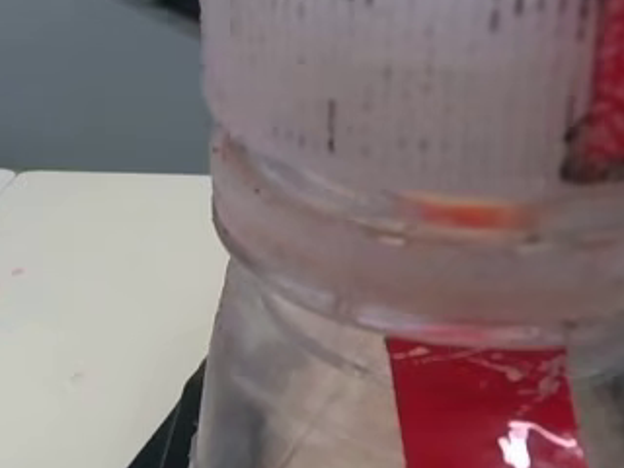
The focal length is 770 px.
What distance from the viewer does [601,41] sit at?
0.063m

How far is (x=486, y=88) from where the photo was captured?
65 mm

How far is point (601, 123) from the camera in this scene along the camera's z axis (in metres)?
0.065

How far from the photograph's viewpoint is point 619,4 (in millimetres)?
61

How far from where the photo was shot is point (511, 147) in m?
0.067

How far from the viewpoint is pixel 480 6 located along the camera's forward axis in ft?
0.205

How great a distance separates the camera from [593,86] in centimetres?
6.4

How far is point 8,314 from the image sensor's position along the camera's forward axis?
42.5cm

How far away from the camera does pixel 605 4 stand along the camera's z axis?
61 mm
